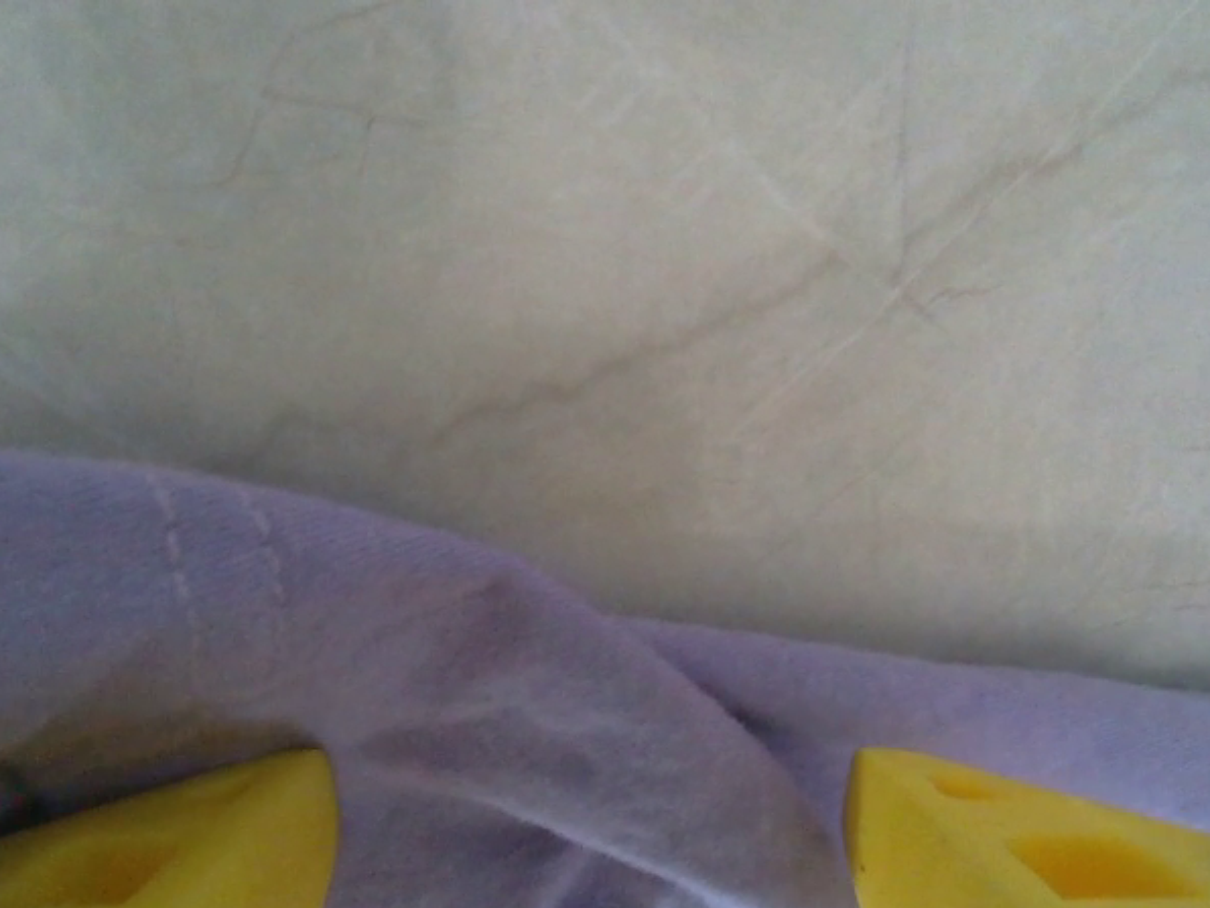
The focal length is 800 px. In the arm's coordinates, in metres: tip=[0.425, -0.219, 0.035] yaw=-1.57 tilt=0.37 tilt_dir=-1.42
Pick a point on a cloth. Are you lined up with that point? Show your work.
Cloth: at (583, 791)
Where the gripper would land: (590, 791)
Offset right in the image ≈ -0.001 m
Offset up in the image ≈ 0.000 m
Image right, in the arm's axes = (cos(yaw), sin(yaw)) = (cos(-1.57), sin(-1.57)) = (0.001, -1.000)
Image up, in the arm's axes = (-sin(yaw), cos(yaw)) = (1.000, 0.001)
Move = offset right * image right + offset up * image up = -0.001 * (0.001, -1.000) + 0.000 * (1.000, 0.001) = (0.000, 0.001) m
Goal = tip + move = (0.425, -0.219) + (0.000, 0.001) = (0.425, -0.218) m
Distance to move = sqrt(0.000^2 + 0.001^2) = 0.001 m
Lined up (within 0.02 m)? 0.001 < 0.02, so yes
